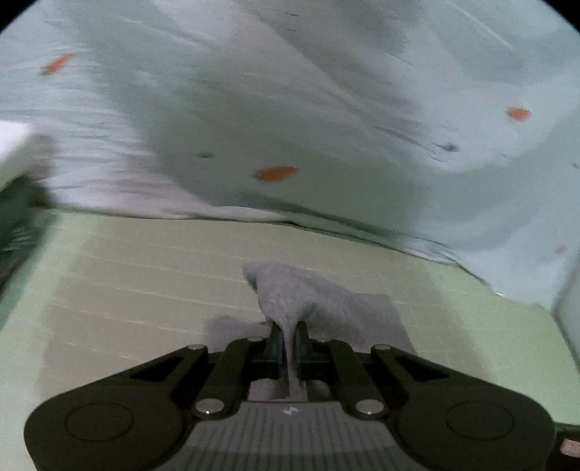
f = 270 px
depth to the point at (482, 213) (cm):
45
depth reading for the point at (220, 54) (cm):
26
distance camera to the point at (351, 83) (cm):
29
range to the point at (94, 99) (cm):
29
